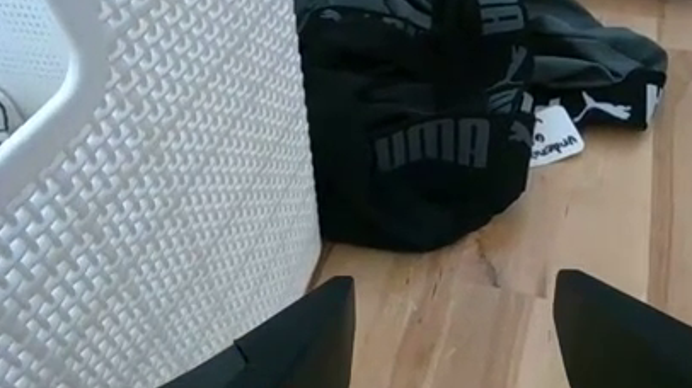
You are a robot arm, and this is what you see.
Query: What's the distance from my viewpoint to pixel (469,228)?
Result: It's roughly 27.2 centimetres from the lens.
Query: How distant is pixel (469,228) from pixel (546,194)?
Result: Just about 5.1 centimetres.
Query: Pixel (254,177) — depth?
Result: About 18.9 centimetres.
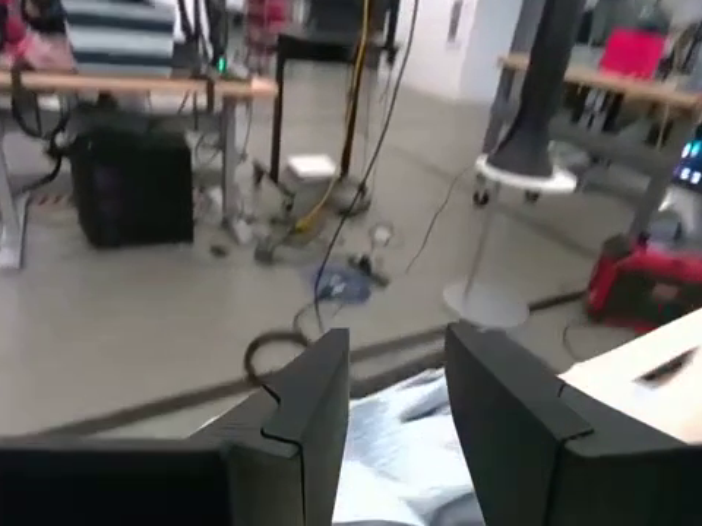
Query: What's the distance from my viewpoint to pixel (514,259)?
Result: It's roughly 266.2 centimetres from the lens.
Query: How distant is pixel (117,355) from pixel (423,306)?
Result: Just about 123.1 centimetres.
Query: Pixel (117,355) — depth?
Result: About 162.5 centimetres.
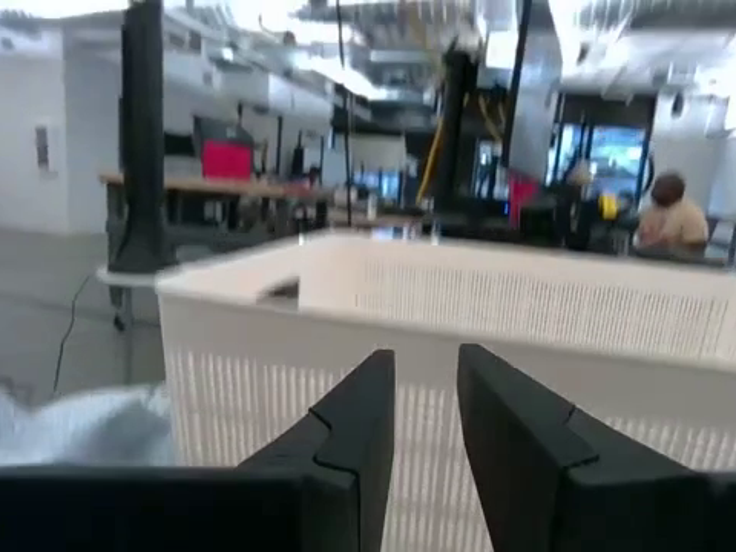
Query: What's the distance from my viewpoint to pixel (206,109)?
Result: It's roughly 463.5 centimetres from the lens.
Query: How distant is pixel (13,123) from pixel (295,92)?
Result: Just about 259.8 centimetres.
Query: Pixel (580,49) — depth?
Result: About 455.5 centimetres.
